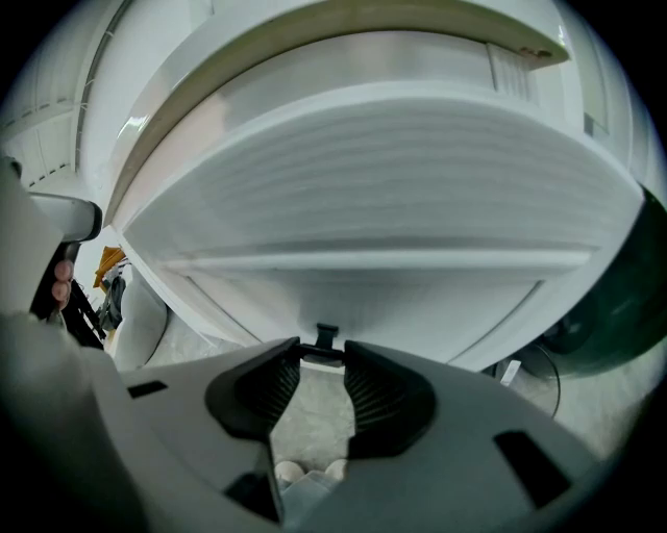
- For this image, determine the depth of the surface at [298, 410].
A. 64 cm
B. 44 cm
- B
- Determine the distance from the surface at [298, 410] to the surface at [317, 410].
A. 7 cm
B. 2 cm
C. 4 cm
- A
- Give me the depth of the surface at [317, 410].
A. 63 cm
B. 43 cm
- B
